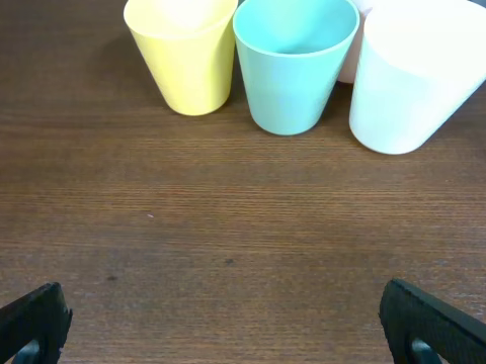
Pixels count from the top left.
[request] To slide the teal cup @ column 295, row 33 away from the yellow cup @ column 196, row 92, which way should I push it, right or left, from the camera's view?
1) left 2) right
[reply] 2
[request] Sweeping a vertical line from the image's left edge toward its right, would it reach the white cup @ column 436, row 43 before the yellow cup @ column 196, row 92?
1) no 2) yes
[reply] 1
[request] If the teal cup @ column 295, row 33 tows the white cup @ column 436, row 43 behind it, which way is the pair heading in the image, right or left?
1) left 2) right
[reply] 1
